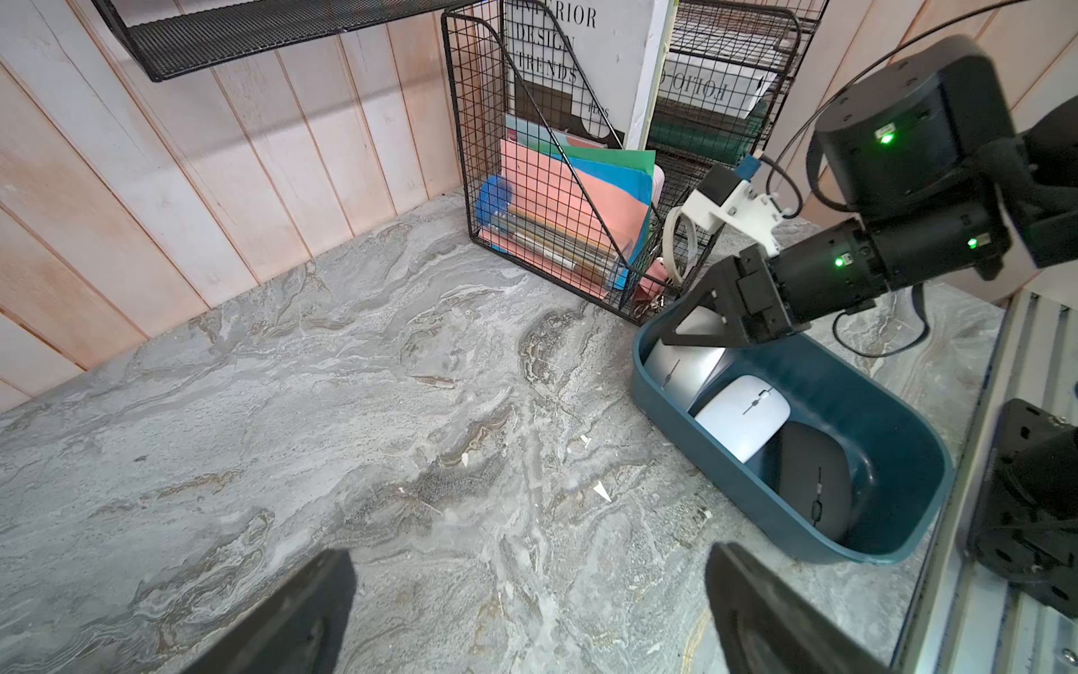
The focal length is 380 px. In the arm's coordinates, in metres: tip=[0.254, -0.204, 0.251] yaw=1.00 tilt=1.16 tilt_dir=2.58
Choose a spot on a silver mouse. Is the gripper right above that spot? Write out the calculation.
Silver mouse: at (683, 368)
Going straight down, the gripper lands at: (534, 636)
Offset right in the image ≈ 0.149 m
Offset up in the image ≈ 0.200 m
Image right, in the arm's axes = (cos(yaw), sin(yaw)) = (cos(1.00), sin(1.00)) = (0.540, 0.841)
Image up, in the arm's axes = (-sin(yaw), cos(yaw)) = (-0.841, 0.540)
Move = offset right * image right + offset up * image up = 0.149 * (0.540, 0.841) + 0.200 * (-0.841, 0.540) = (-0.088, 0.233) m
Goal = tip + move = (0.254, -0.204) + (-0.088, 0.233) = (0.166, 0.029) m
Length of the move = sqrt((-0.088)^2 + 0.233^2) = 0.249 m
Lined up (within 0.02 m)? 0.249 >= 0.02, so no
